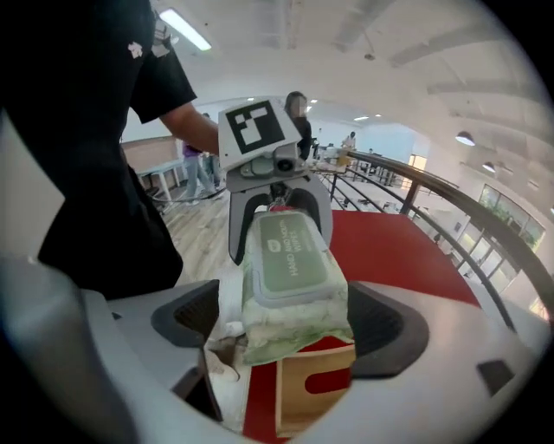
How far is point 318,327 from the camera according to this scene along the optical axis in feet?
0.245

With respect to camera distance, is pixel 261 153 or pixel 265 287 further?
pixel 261 153

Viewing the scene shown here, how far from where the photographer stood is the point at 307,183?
0.161 meters

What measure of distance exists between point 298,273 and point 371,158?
5.013ft

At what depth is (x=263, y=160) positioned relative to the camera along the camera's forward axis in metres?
0.147

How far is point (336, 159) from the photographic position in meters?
1.509

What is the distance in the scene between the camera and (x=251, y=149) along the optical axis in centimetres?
12.7

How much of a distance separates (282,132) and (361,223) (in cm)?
56.9

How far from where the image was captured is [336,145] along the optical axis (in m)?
4.171

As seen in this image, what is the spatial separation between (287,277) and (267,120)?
0.158 metres

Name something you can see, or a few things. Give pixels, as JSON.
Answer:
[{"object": "container", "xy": [315, 386]}]

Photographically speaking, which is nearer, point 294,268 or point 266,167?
point 294,268

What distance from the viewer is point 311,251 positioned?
0.122m

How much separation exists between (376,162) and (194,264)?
2.347m

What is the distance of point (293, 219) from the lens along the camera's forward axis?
15.9 centimetres

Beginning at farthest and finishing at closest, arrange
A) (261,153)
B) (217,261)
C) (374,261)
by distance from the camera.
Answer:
(217,261), (374,261), (261,153)

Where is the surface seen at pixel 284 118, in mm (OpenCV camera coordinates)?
(7, -110, 124)

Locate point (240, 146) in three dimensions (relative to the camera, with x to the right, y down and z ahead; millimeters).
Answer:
(-40, -75, 126)
